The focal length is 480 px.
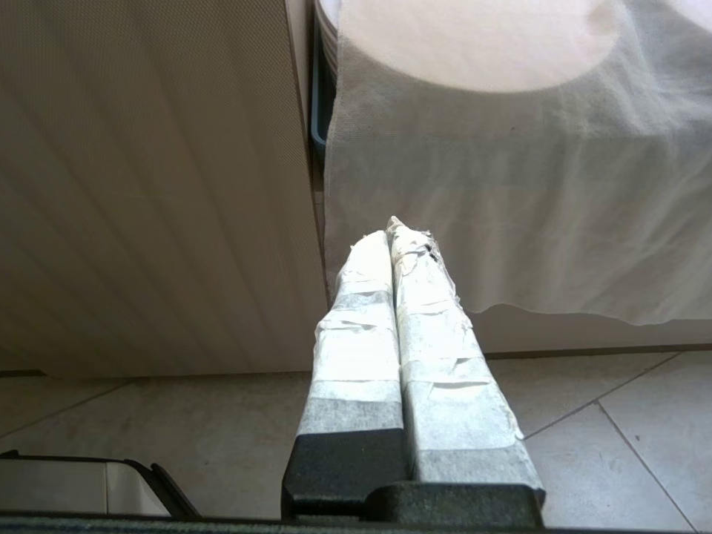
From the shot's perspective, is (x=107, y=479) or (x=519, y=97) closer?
(x=519, y=97)

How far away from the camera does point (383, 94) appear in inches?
12.66

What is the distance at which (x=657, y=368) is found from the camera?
73.1 cm

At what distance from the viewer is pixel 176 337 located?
0.57 meters

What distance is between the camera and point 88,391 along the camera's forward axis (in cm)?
73.0

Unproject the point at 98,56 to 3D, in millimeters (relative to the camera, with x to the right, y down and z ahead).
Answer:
(-144, -117, 263)

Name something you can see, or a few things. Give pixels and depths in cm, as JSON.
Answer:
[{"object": "white cloth", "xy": [580, 208], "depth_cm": 40.2}]

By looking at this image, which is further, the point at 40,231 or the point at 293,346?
the point at 293,346

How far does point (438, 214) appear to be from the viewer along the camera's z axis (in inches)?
15.88

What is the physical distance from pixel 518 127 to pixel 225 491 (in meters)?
0.59

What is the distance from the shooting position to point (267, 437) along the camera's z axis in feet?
2.25

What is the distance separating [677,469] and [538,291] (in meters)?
0.38

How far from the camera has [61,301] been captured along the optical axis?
1.612ft

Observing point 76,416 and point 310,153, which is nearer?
point 310,153

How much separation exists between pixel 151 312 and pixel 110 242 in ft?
0.45

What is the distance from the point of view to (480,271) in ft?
1.57

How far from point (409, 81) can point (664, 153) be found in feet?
0.69

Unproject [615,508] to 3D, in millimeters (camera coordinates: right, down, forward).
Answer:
(345, 322, 629)
